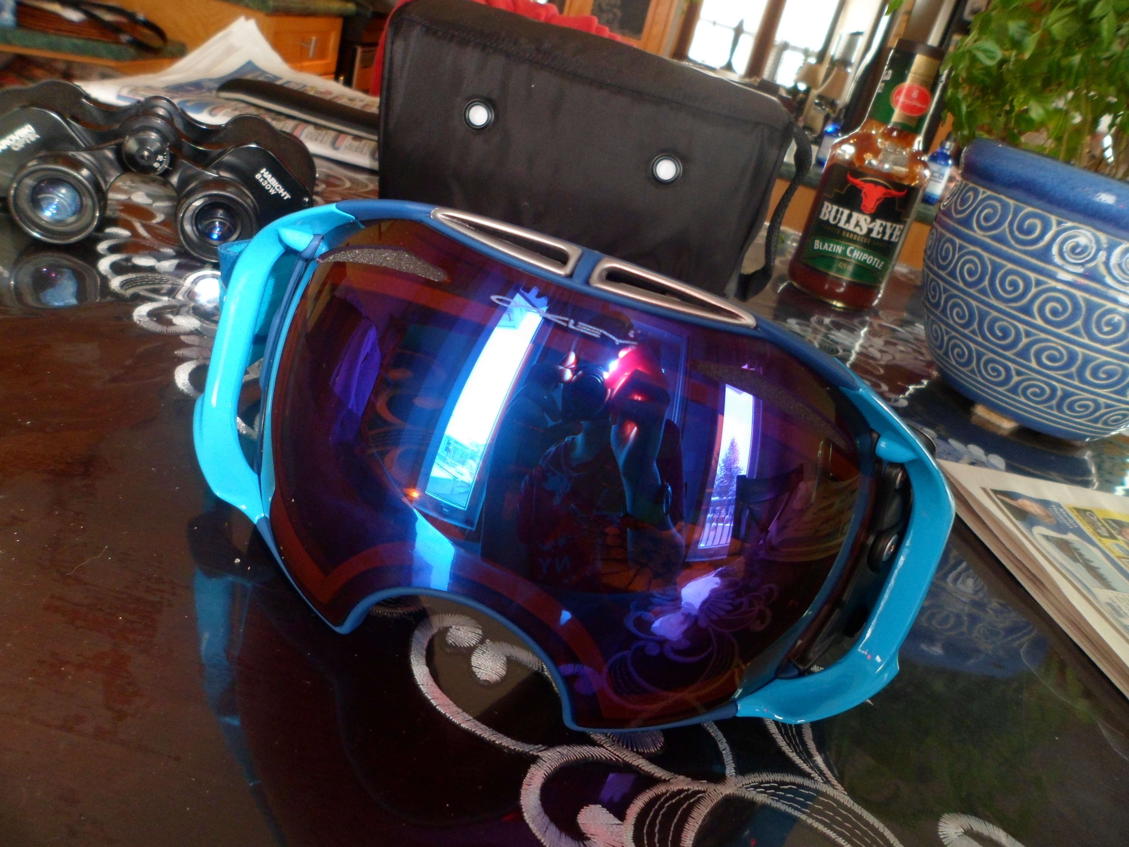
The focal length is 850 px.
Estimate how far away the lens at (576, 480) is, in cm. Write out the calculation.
Edge pixels: (270, 379), (840, 573)
True size ≈ 15.0 cm
Size in pixels = √((840 - 270)² + (573 - 379)²) = 602 px
Distance from the camera = focal length × true size / size in pixels = 850 × 15.0 / 602 = 21.2 cm
